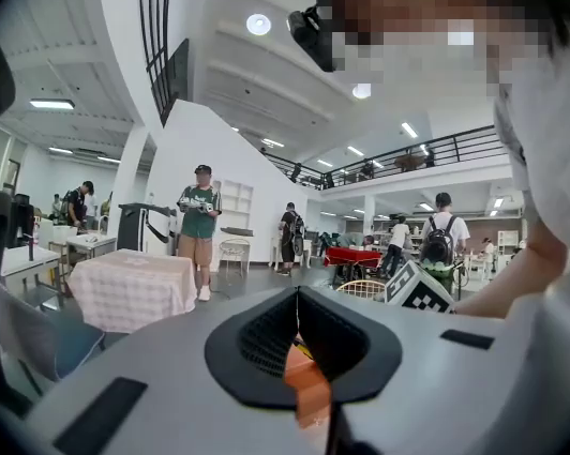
the point at [407, 134] camera distance (m) ... 4.25
the point at [195, 105] camera distance (m) ... 3.02
the point at [275, 96] camera distance (m) ... 5.15
the point at [162, 268] camera distance (m) ... 0.93
